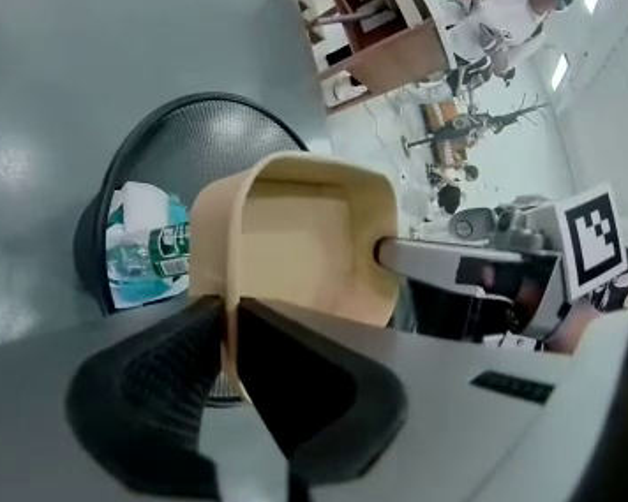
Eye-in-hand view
Q: What's the distance to the point at <119, 205> from the camera position in metres? Reply in plain English.
A: Looking through the camera, the point at <119, 205> is about 0.290 m away.
Q: What's the distance to the point at <381, 252> from the camera position in metres? Reply in plain English.
A: Looking through the camera, the point at <381, 252> is about 0.204 m away.
Q: What's the distance to the point at <4, 57> from the camera position in metres? Reply in plain English.
A: Looking through the camera, the point at <4, 57> is about 0.130 m away.
Q: What's the distance to the point at <401, 164> from the camera position in metres? Reply in plain English.
A: Looking through the camera, the point at <401, 164> is about 2.900 m away.
Q: What's the distance to the point at <380, 161> from the camera position in metres? Reply in plain English.
A: Looking through the camera, the point at <380, 161> is about 2.250 m away.
Q: What's the distance to the point at <366, 55> from the camera position in metres? Reply in plain English.
A: Looking through the camera, the point at <366, 55> is about 0.788 m away.
Q: How far into the scene is the point at <85, 94>, counting from the camera in metres? Reply in plain English.
A: From the lens, the point at <85, 94> is about 0.246 m away.
Q: So how far is the point at <119, 205> from the point at <366, 55> in metres? Reply in plain English.
A: In the real scene, the point at <119, 205> and the point at <366, 55> are separated by 0.915 m, point to point.
